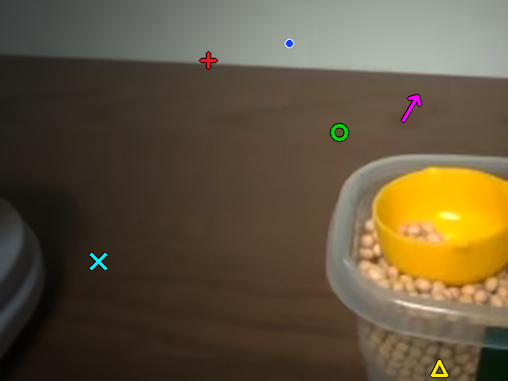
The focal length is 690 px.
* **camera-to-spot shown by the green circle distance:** 51 cm
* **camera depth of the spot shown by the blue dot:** 61 cm
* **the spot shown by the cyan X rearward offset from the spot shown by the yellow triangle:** 13 cm
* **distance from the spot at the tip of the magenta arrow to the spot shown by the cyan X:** 30 cm
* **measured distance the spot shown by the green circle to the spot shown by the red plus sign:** 18 cm
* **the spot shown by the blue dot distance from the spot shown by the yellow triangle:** 40 cm
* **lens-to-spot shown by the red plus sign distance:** 63 cm
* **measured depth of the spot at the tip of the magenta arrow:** 56 cm
